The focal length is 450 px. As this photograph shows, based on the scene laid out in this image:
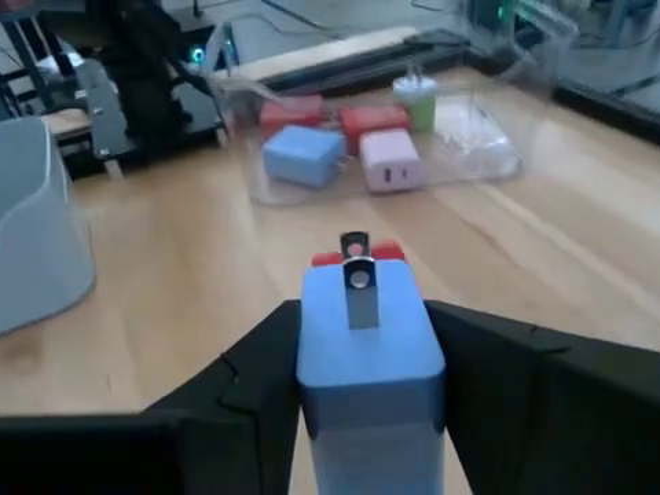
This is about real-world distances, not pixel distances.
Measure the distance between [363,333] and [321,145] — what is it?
0.934ft

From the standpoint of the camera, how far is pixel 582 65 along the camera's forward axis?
2600 millimetres

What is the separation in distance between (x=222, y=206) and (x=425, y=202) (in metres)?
0.16

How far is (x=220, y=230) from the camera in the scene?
1.120ft

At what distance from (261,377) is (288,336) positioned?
17 mm

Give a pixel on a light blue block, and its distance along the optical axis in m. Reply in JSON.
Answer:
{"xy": [369, 371], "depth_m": 0.082}

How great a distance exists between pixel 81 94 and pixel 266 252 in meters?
0.39

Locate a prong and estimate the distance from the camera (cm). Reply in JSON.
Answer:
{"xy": [359, 296], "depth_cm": 9.5}

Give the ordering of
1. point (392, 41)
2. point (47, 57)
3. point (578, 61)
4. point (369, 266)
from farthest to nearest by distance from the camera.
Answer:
point (578, 61) > point (47, 57) > point (392, 41) > point (369, 266)

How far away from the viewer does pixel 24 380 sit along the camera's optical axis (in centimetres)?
25.2

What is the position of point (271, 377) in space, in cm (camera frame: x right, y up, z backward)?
(-0.9, -2.0, -6.9)

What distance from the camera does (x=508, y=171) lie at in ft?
1.20

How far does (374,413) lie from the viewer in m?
0.08

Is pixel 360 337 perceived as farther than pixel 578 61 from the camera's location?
No

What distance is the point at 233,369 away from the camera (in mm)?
69

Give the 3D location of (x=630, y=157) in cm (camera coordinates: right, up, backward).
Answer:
(24.6, 7.4, -36.4)

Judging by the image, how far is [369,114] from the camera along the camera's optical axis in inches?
15.10

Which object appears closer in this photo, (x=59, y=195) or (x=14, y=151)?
(x=59, y=195)

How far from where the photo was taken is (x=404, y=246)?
0.31 metres
